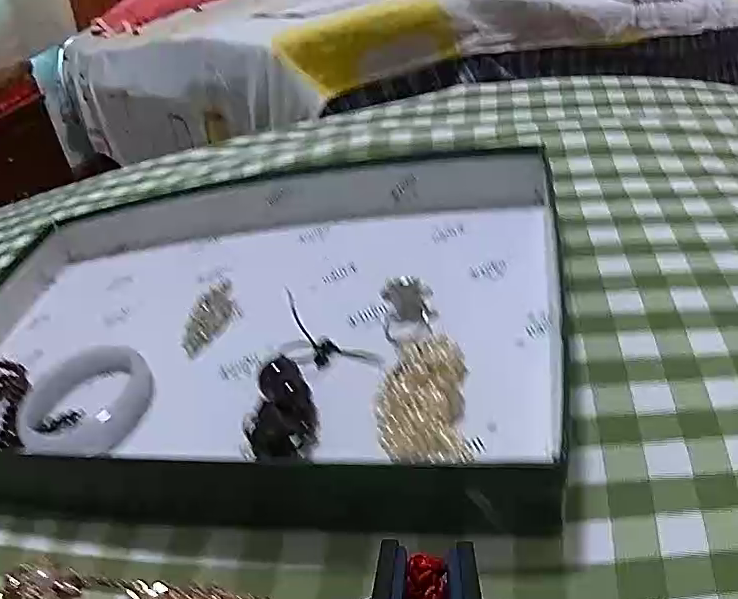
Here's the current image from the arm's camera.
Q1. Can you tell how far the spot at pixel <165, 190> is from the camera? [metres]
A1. 0.495 metres.

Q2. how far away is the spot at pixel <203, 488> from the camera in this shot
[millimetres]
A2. 180 millimetres.

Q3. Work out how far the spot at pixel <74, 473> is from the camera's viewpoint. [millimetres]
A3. 193 millimetres.

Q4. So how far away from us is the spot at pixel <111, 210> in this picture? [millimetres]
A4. 390 millimetres.

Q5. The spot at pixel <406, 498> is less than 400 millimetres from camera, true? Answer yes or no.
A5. Yes.

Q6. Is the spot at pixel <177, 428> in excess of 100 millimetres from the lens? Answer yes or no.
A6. Yes.

